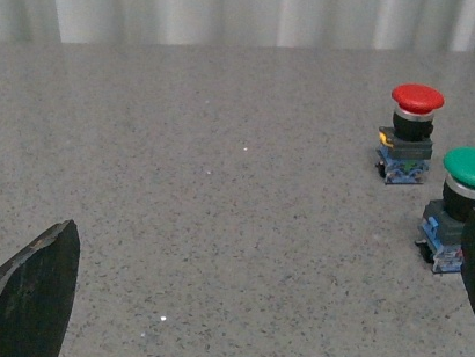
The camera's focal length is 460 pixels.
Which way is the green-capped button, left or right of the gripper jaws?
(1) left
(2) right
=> (2)
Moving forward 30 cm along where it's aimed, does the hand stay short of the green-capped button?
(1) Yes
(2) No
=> (2)
